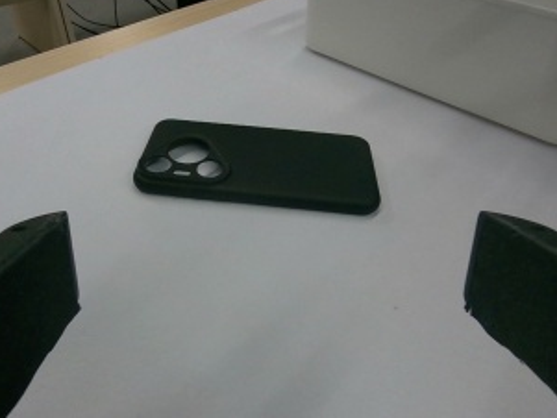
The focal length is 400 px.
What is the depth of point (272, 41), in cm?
45.6
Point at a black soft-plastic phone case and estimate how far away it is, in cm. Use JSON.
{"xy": [291, 169], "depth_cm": 28.4}
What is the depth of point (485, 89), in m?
0.33
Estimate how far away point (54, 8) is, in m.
1.50
